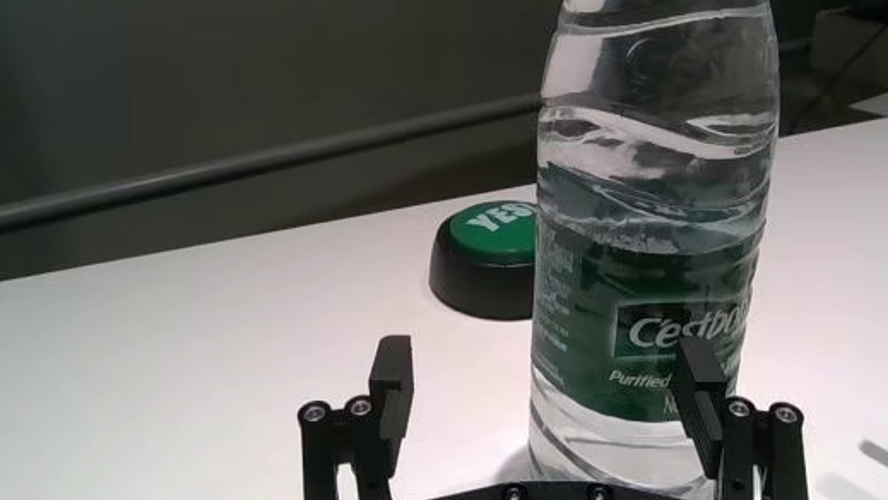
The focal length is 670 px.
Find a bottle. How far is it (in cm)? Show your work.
Pixel: (657, 122)
Opposite edges: (541, 111), (773, 143)
Apparent size = sqrt((773 - 541)^2 + (143 - 111)^2) = 234 px
Physical size: about 6.2 cm
Depth = focal length * physical size / apparent size = 670 * 6.2 / 234 = 17.8 cm
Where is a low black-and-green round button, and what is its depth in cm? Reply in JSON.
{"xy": [483, 252], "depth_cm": 34.8}
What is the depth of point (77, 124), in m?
0.746
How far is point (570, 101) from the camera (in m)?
0.177
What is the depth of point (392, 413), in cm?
14.7
